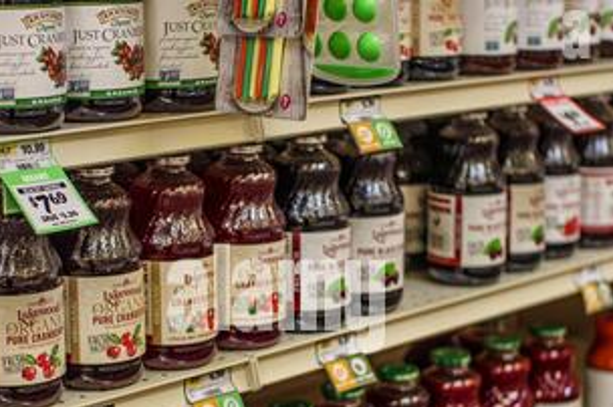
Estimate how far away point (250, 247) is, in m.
2.12
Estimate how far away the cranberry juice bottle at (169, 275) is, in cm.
202.1
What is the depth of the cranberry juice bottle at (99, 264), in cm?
194.1
